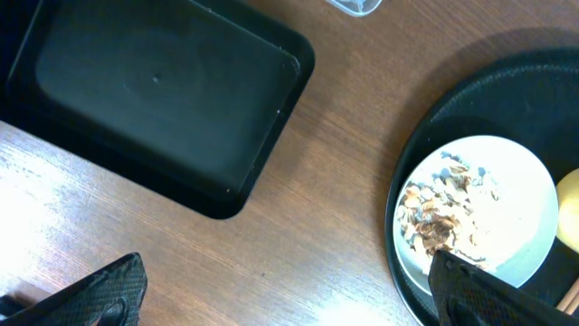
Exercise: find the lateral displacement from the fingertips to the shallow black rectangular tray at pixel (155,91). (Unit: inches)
Left: 5.5in.
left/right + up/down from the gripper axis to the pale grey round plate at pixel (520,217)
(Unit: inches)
Right: 10.4in / down: 5.1in.
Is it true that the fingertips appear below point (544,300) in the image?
No.
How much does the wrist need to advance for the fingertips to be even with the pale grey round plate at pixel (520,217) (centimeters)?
20.3cm.
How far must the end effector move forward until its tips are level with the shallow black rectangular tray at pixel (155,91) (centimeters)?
23.2cm.
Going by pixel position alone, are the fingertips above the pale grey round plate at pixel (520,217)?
No.
